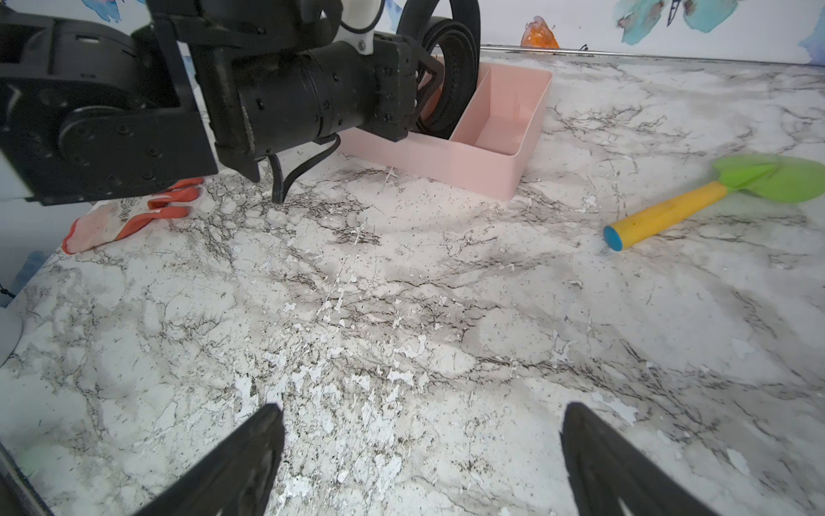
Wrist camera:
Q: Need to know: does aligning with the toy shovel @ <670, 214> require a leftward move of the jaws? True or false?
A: false
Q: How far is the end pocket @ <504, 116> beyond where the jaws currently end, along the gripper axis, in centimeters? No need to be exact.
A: Close to 33 cm.
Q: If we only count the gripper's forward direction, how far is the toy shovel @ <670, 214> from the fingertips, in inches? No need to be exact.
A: The toy shovel @ <670, 214>: 8 in.
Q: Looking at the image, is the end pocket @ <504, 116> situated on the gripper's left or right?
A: Pretty sure it's right.
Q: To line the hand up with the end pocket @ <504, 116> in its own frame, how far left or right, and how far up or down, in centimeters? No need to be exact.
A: Move the gripper 11 cm right and 7 cm up.
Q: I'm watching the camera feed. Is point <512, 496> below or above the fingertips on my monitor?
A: In the camera image, point <512, 496> is below the fingertips.
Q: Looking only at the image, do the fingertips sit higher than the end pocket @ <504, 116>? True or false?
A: False.
